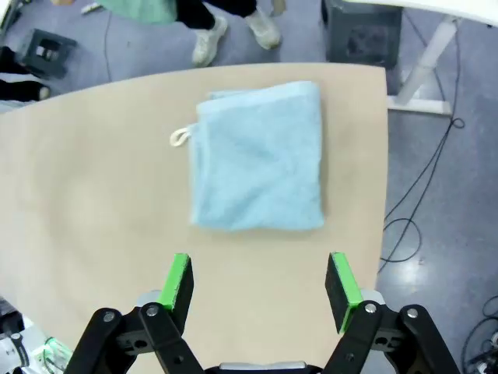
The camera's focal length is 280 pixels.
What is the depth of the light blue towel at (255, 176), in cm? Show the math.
Physical size: about 17.5 cm
Edge pixels: (254, 90), (257, 227)
Size in the image = sqrt((257 - 254)^2 + (227 - 90)^2) = 137 px
Depth = focal length * physical size / size in the image = 280 * 17.5 / 137 = 35.8 cm
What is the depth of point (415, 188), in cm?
108.7
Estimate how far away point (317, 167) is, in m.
0.327
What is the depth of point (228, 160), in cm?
36.7
